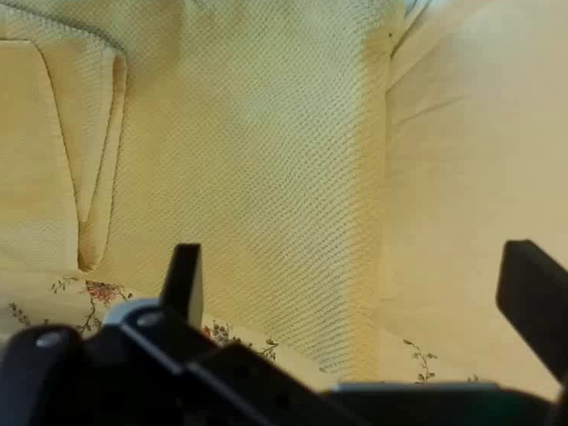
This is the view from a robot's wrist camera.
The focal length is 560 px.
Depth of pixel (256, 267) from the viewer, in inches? About 18 in
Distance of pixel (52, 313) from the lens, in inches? About 24 in
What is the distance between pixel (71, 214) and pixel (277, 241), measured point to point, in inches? About 8 in
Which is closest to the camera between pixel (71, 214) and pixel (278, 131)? Pixel (278, 131)
